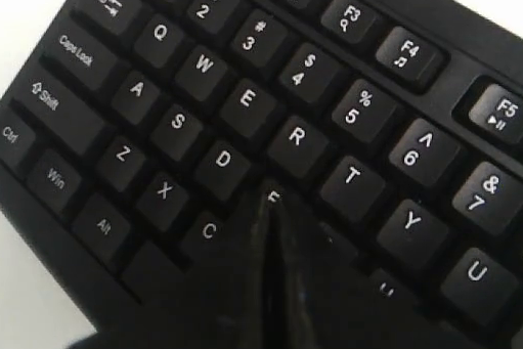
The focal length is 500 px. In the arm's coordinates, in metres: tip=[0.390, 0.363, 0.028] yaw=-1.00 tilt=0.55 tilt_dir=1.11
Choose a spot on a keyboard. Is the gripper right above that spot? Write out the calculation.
Keyboard: pixel (232, 52)
Going straight down, the gripper lands at: (292, 243)
Gap right in the image ≈ -0.020 m
Gap up in the image ≈ 0.056 m
Image right, in the arm's axes = (cos(yaw), sin(yaw)) = (cos(-1.00), sin(-1.00)) = (0.540, -0.841)
Image up, in the arm's axes = (-sin(yaw), cos(yaw)) = (0.841, 0.540)
Move = gap right * image right + gap up * image up = -0.020 * (0.540, -0.841) + 0.056 * (0.841, 0.540) = (0.036, 0.047) m
Goal = tip + move = (0.390, 0.363) + (0.036, 0.047) = (0.426, 0.410) m
Distance to move = sqrt(0.036^2 + 0.047^2) = 0.059 m
Lined up (within 0.02 m)? 0.059 >= 0.02, so no
